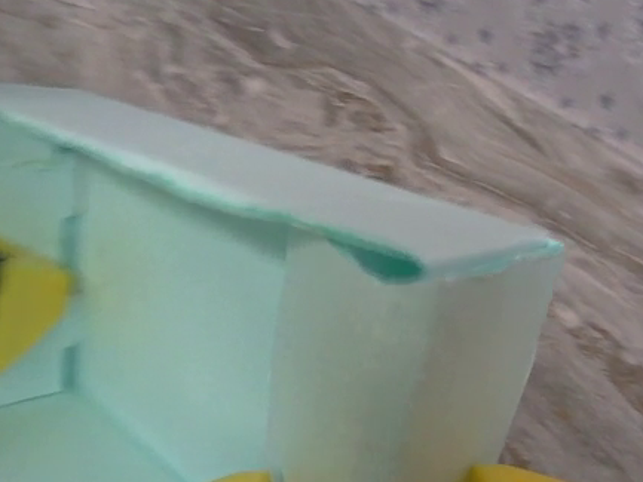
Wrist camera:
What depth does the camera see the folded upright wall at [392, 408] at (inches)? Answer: 2.8in
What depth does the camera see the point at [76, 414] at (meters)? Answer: 0.183m
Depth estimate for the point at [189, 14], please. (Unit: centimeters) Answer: 44.8cm
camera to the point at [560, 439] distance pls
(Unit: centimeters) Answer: 25.6cm
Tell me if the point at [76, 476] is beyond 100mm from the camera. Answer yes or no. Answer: Yes
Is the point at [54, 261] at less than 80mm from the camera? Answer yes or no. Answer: No
